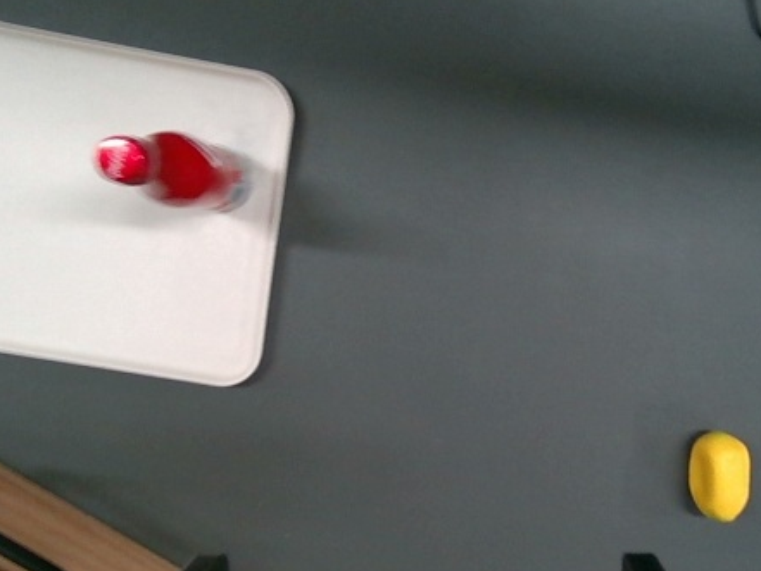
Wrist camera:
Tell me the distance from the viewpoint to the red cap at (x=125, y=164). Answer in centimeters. Its depth is about 39.4 centimeters.
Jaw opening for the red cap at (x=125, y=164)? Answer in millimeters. It measures about 31 millimeters.
